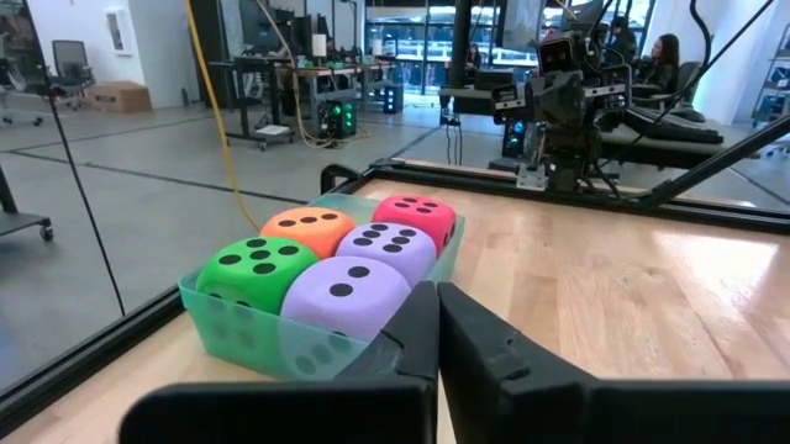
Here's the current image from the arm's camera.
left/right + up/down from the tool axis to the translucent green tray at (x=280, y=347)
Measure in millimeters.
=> left 98, down 131
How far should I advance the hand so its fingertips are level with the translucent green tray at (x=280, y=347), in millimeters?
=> 152
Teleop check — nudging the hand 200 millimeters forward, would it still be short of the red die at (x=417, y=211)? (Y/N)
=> Y
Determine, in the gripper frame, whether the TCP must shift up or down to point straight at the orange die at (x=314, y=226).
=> down
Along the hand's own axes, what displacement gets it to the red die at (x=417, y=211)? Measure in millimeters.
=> right 9, down 73, forward 304
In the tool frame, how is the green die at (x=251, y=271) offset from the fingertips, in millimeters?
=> left 122, down 80, forward 175
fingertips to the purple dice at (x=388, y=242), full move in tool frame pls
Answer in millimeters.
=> left 20, down 80, forward 234
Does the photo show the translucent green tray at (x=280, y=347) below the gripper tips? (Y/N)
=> Y
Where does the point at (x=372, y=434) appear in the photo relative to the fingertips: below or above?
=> below
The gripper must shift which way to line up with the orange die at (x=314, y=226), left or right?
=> left
